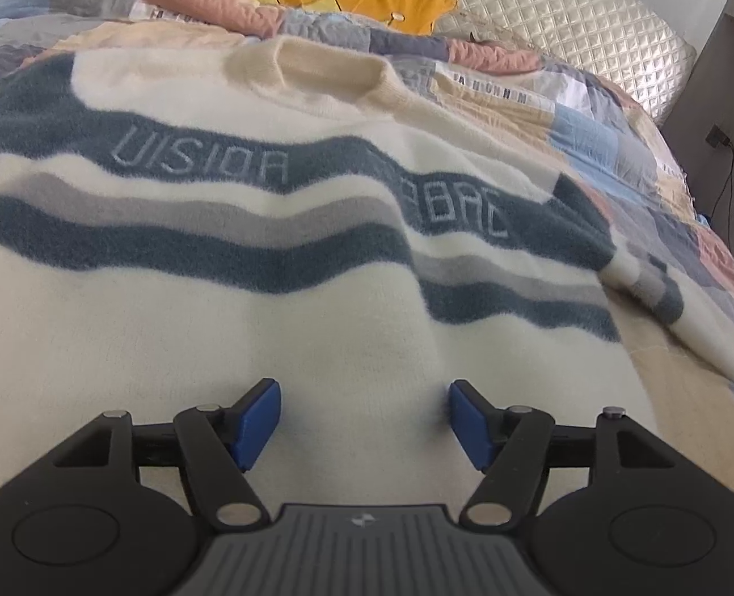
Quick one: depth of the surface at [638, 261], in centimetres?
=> 36.4 centimetres
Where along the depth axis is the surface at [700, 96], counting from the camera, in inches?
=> 45.1 inches
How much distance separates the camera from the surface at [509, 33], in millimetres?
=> 1006 millimetres
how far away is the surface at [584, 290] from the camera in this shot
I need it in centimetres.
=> 31.5 centimetres
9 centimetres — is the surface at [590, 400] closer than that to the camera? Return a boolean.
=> false
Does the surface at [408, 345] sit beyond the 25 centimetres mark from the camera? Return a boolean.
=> false
